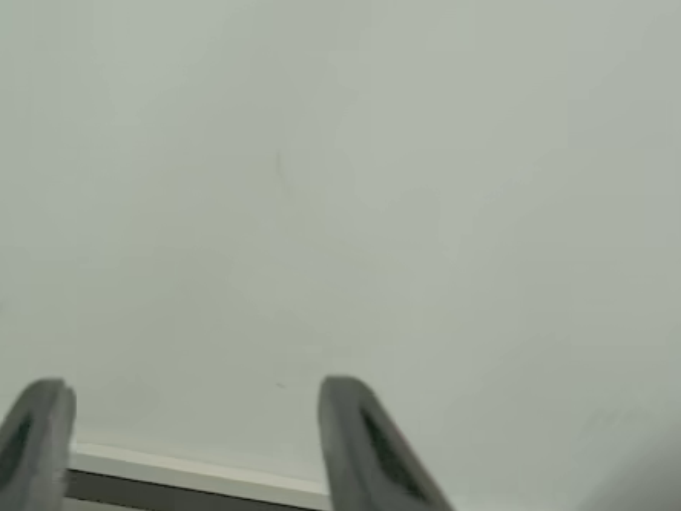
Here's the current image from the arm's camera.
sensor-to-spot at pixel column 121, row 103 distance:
52.6 centimeters
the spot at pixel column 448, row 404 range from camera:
70.1 centimeters
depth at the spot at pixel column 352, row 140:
56.9 centimeters
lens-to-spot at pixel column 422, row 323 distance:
65.4 centimeters
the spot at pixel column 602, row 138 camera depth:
60.4 centimeters
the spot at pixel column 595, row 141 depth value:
60.4 centimeters
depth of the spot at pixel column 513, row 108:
58.1 centimeters
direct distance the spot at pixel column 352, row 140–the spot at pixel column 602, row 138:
18.2 centimeters
